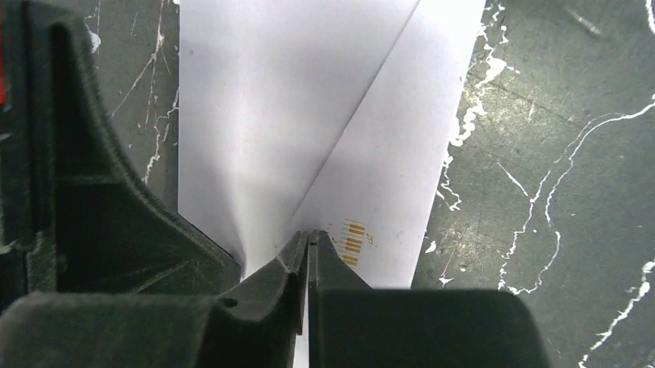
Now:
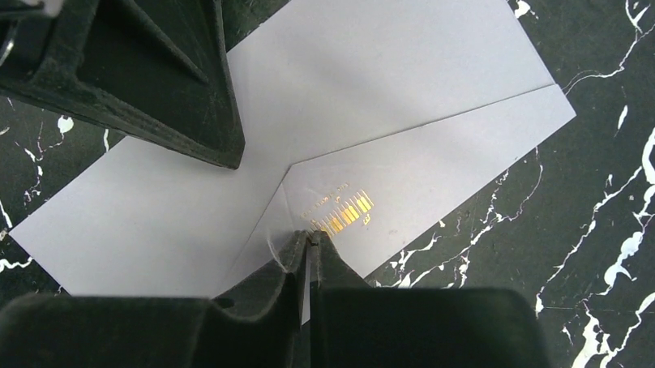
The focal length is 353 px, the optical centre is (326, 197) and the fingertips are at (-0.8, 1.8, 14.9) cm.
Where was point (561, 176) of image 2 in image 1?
[587, 240]
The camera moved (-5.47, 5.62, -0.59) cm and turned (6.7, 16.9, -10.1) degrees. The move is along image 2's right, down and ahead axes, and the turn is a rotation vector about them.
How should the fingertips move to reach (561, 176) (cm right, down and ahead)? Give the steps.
Match in image 1: (587, 240)
Lens distortion: small
Without the rotation = (587, 240) rotated by (-6.7, -16.9, 10.1) degrees = (443, 305)
Parallax in y = 305 - 176 = 129 px
Pixels from centre = 305 - 197 = 108 px
Depth = (focal length · move down - pixels from centre · move ahead) / parallax = (353 · 5.62 - 108 · (-0.59)) / 129 = (1983.86 - (-63.72)) / 129 = 2047.58 / 129 = 15.9 cm
Right of the camera ≈ 10.8 cm
Down from the camera ≈ -1.0 cm
From the fingertips = (right, down, depth) - fingertips = (10.8, -1.0, 15.9) - (-0.8, 1.8, 14.9) = (11.6, -2.8, 1.0) cm
Is that point where the fingertips would close? no
